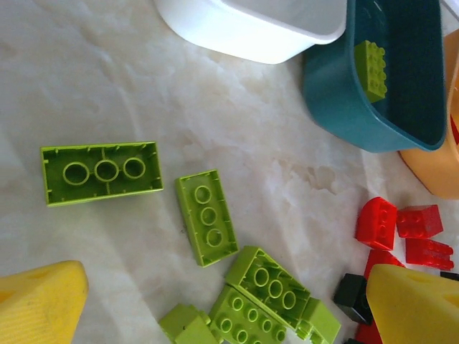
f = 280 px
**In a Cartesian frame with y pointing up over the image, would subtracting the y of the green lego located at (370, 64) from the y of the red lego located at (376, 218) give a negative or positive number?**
negative

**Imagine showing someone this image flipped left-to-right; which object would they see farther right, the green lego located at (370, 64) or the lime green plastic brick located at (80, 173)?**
the lime green plastic brick

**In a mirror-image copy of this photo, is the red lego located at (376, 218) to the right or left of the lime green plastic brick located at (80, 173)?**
left

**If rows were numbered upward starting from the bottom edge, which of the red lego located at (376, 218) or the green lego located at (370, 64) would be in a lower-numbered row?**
the red lego

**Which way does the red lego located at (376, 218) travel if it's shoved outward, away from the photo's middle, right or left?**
right

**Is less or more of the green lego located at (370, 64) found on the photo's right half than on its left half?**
more

